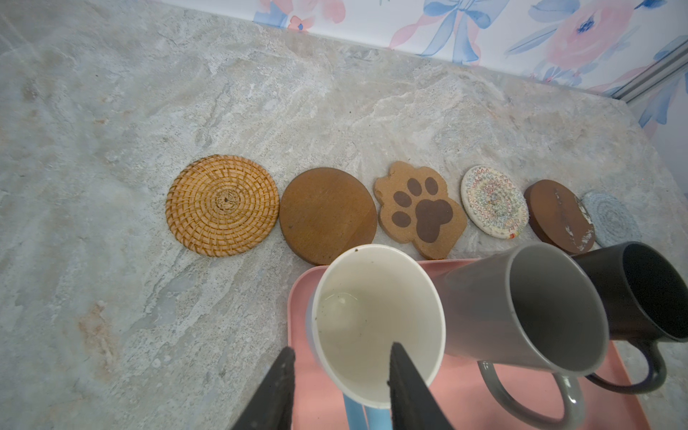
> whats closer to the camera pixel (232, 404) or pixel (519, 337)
Pixel (519, 337) is in front.
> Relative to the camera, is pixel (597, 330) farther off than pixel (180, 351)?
No
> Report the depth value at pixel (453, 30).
The depth is 432 mm.
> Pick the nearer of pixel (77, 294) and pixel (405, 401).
Pixel (405, 401).
